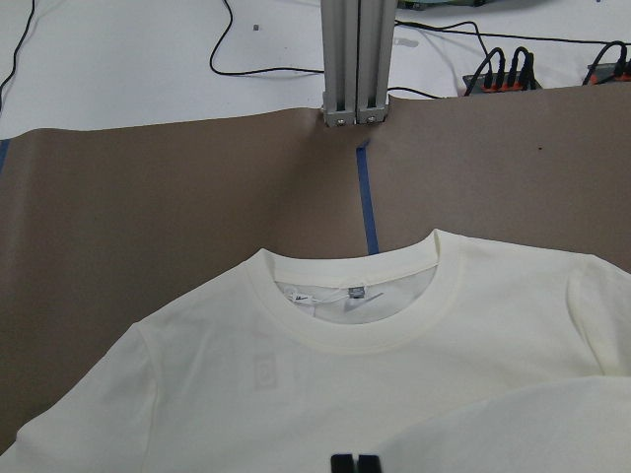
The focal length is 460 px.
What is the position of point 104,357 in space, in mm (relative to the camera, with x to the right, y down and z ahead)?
(-187, 107, 400)

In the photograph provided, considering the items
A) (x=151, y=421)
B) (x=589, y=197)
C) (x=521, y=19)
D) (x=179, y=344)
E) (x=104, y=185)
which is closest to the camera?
(x=151, y=421)

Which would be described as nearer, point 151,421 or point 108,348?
point 151,421

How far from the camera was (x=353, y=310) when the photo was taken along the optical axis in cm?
40.6

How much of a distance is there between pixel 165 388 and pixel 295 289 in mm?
139

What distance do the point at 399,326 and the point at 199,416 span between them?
183 mm

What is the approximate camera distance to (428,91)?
647 mm

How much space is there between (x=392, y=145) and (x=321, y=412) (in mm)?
275

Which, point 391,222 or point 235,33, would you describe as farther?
point 235,33

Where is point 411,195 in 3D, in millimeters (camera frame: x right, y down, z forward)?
(95, -39, 455)

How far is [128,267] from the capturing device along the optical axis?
439mm

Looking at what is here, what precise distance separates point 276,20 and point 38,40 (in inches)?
15.45

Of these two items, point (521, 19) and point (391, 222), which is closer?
point (391, 222)

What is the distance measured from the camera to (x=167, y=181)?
48.0 centimetres

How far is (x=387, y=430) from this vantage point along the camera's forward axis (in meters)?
0.361

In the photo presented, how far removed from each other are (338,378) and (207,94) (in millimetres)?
475

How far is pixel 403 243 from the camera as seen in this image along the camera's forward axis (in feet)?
1.423

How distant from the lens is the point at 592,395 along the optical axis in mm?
263

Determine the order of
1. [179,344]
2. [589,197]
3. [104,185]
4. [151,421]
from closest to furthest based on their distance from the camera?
[151,421] → [179,344] → [589,197] → [104,185]

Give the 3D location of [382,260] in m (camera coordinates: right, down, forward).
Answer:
(0.061, 0.024, 0.425)

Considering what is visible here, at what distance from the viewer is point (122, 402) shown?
1.253 ft

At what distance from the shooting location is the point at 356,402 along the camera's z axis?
37.2 centimetres

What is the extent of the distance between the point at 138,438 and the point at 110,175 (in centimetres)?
26.8
